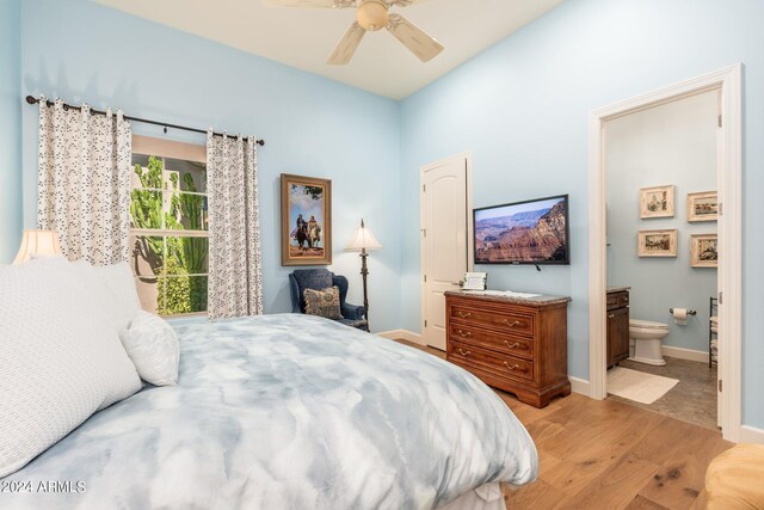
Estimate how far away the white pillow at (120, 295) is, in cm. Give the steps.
Edges: (96, 265), (122, 330)
Real span ≈ 33.0 cm
Apparent span = √((122 − 96)² + (330 − 265)²) = 70 px
Focal length ≈ 340 px
Distance from the camera = focal length × real span / apparent span = 340 × 33.0 / 70 = 160.3 cm
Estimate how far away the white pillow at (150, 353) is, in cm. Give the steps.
Edges: (136, 312), (175, 384)
Real span ≈ 27.7 cm
Apparent span = √((175 − 136)² + (384 − 312)²) = 82 px
Distance from the camera = focal length × real span / apparent span = 340 × 27.7 / 82 = 114.9 cm
